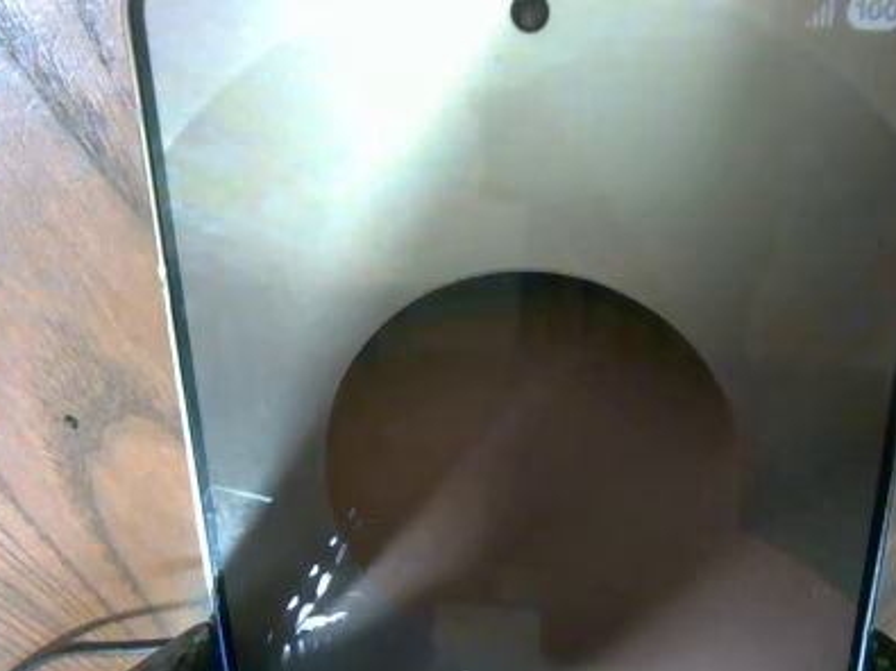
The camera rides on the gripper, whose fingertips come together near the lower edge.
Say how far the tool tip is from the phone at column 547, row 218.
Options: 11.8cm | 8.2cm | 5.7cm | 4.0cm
5.7cm

